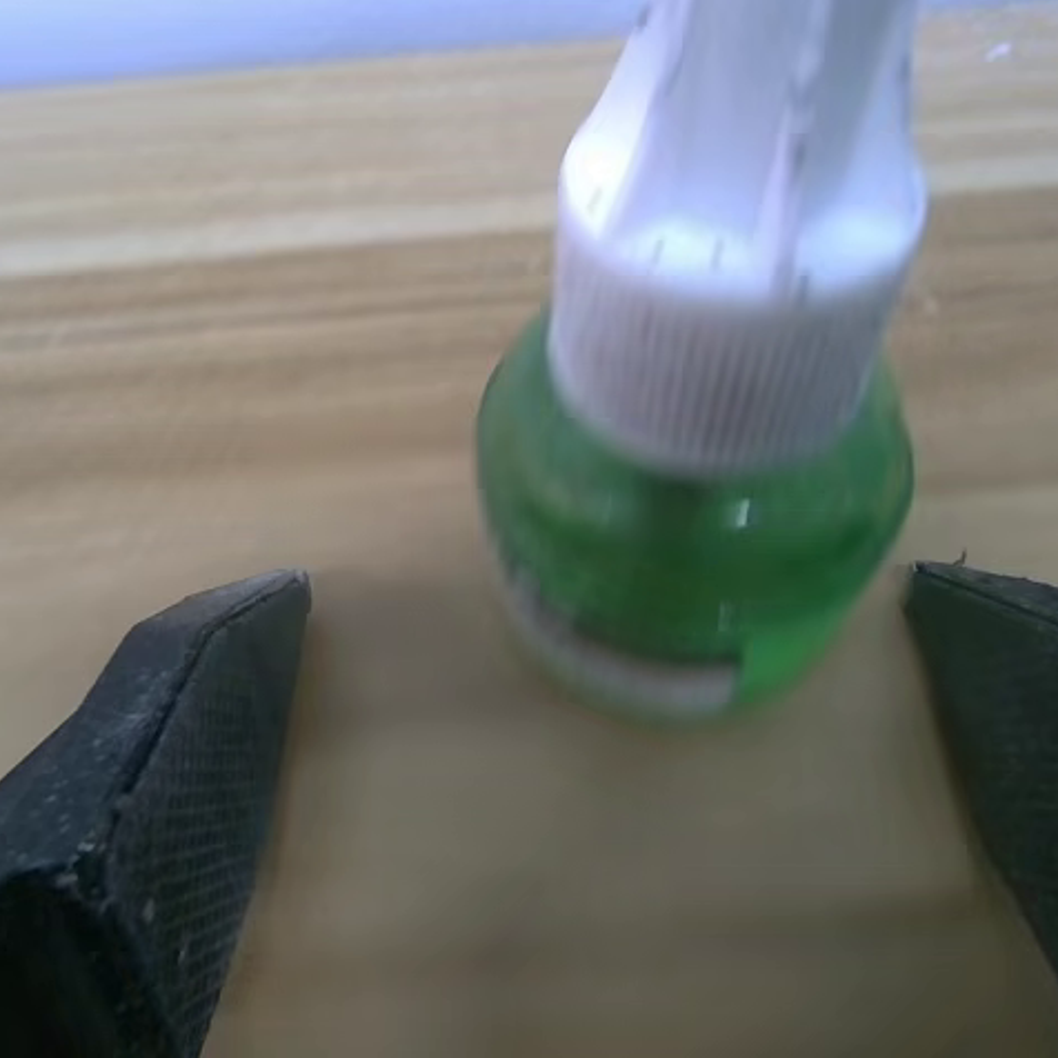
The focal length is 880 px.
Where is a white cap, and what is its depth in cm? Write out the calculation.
Position in the image: (745, 190)
Edges: (559, 233), (919, 233)
Apparent span = 919 - 559 = 360 px
True span ~ 2.4 cm
Distance = focal length * true span / apparent span = 880 * 2.4 / 360 = 5.9 cm
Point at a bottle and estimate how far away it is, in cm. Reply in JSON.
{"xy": [696, 474], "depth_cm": 7.4}
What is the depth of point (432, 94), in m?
0.167
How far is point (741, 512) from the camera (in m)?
0.074
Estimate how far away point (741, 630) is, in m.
0.079
